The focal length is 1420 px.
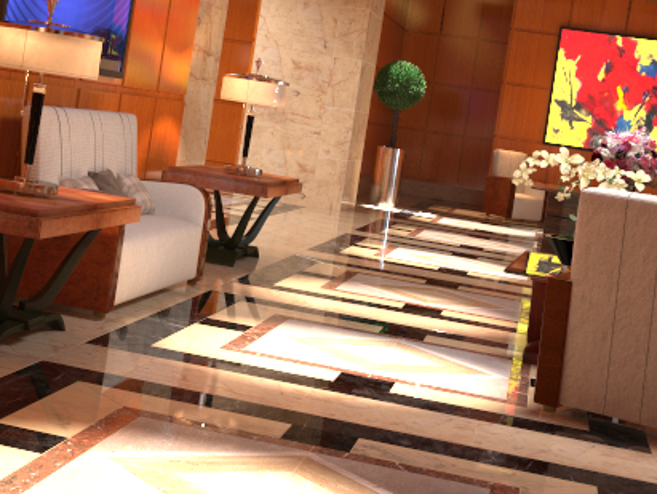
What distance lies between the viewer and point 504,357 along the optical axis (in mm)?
7454

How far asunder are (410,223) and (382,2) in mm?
2975

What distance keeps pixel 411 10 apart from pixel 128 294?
17.2 meters

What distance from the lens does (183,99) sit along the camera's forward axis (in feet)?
33.3

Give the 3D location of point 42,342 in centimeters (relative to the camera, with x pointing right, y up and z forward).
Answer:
(-117, -39, 578)

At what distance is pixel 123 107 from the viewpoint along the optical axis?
8694 millimetres

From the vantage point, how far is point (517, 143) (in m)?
21.1

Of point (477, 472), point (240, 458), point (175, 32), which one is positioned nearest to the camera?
point (240, 458)

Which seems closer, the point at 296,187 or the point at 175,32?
the point at 175,32

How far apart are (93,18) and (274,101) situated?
6.75 feet

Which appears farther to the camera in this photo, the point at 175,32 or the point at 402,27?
the point at 402,27

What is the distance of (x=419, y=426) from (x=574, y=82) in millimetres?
16076

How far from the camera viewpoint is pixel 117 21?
8101 millimetres

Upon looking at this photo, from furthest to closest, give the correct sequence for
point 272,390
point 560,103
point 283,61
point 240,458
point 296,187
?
1. point 560,103
2. point 283,61
3. point 296,187
4. point 272,390
5. point 240,458

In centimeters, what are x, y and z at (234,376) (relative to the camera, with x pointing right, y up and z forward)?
(-38, -52, 576)

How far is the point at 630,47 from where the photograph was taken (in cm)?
2070

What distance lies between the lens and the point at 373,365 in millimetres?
6566

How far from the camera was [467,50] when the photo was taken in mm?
23279

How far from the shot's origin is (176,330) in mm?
6631

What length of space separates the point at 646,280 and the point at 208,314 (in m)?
2.39

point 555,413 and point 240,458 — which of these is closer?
point 240,458

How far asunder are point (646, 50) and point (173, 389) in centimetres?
1654

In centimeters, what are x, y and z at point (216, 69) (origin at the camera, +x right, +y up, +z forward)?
(-88, 140, 1112)
